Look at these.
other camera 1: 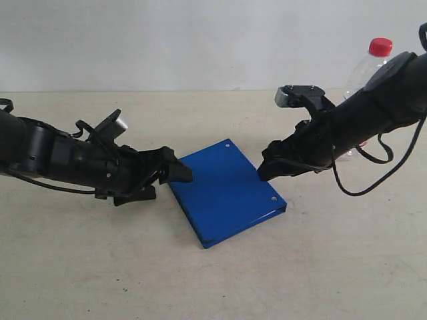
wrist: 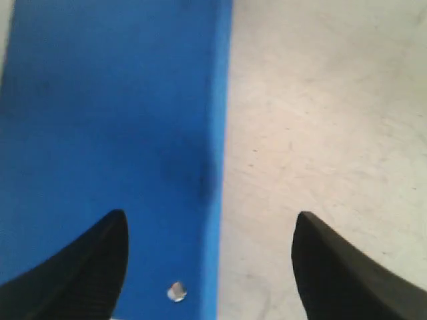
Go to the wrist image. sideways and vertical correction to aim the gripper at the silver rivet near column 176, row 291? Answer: For the TCP to aim directly at the silver rivet near column 176, row 291, the required in-plane correction is 2 cm to the left and 5 cm down.
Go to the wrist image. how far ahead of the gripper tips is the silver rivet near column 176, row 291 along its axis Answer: The axial distance from the jaws to the silver rivet near column 176, row 291 is 2 cm.
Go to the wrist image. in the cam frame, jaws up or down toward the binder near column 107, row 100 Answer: To aim directly at the binder near column 107, row 100, the end effector must shift, in its own camera frame, up.
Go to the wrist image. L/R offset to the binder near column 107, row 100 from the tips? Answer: Compared with the fingertips, the binder near column 107, row 100 sits off to the side by 6 cm to the left.
